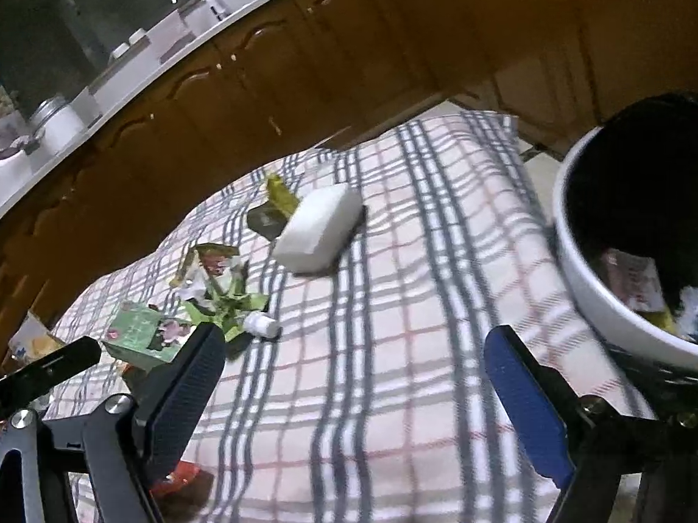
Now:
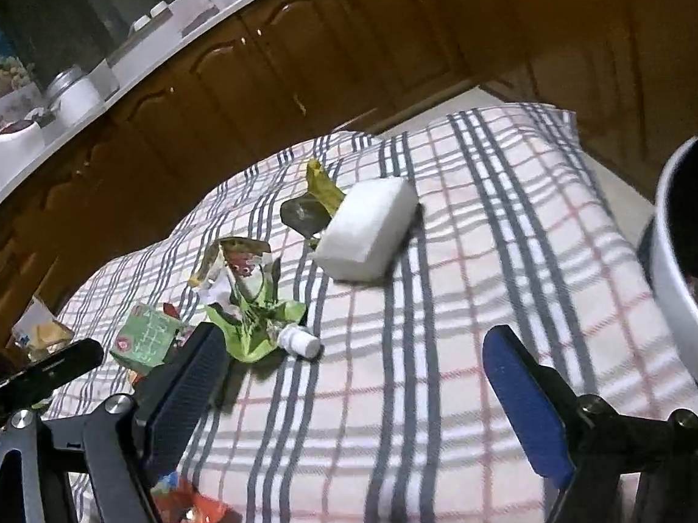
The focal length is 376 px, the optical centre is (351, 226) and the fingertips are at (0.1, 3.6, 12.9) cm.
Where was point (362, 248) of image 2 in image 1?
[311, 242]
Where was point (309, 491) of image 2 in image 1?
[267, 445]
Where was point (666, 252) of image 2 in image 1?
[560, 222]
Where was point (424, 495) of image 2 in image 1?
[358, 438]
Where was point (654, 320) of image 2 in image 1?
[550, 279]
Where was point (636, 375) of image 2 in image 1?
[535, 327]
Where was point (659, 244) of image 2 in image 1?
[556, 216]
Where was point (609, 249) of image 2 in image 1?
[515, 226]
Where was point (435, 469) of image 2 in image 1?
[367, 416]
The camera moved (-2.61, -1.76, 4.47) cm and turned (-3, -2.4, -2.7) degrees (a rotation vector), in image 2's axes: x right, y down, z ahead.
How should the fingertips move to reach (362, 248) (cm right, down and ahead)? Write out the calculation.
In image 1: (311, 242)
Lens distortion: small
Without the rotation = (311, 242) rotated by (3, 2.4, 2.7) degrees = (327, 221)
Disparity in x = 327 - 362 = -35 px
Pixels from centre = 327 - 351 = -24 px
Depth = (focal length × move right - pixels from centre × move ahead) / disparity = (376 × (-2.61) - (-24) × 4.47) / (-35) = (-981.36 - (-107.28)) / (-35) = -874.08 / (-35) = 25.0 cm
Right of the camera = (x - centre x) × depth / focal length = (362 - 351) × 25.0 / 376 = 0.7 cm
Down from the camera = (y - centre y) × depth / focal length = (248 - 226) × 25.0 / 376 = 1.5 cm
Offset = (right, down, depth) - fingertips = (0.7, 1.5, 25.0) - (0.1, 3.6, 12.9) = (0.6, -2.1, 12.1) cm
Between the fingers? no
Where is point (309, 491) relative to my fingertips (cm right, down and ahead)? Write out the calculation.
In image 1: (267, 445)
Lens distortion: too large to triangulate
Depth ≈ 15.5 cm
Right of the camera ≈ -2.1 cm
Down from the camera ≈ 13.4 cm
Offset = (right, down, depth) - fingertips = (-2.1, 13.4, 15.5) - (0.1, 3.6, 12.9) = (-2.2, 9.8, 2.6) cm
Between the fingers? no
